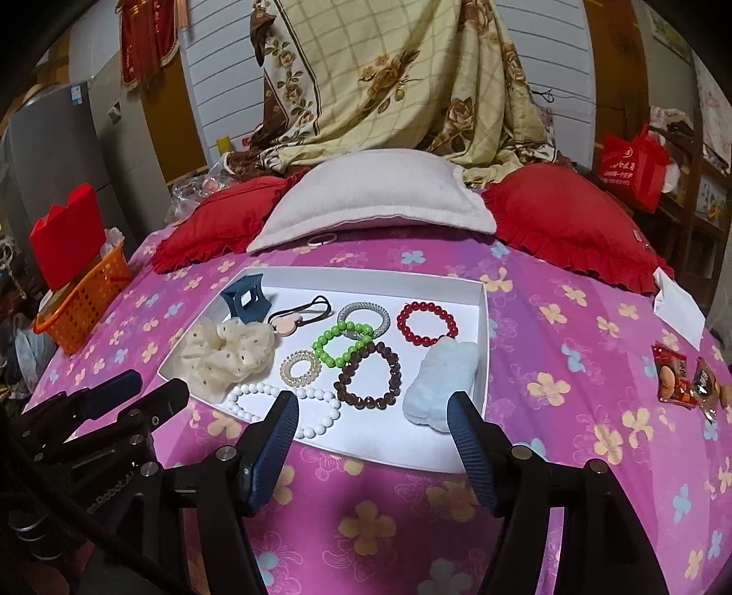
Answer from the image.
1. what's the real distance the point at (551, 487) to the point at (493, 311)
267 millimetres
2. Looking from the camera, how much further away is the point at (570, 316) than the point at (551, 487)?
219 millimetres
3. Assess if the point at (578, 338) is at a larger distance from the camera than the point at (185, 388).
Yes
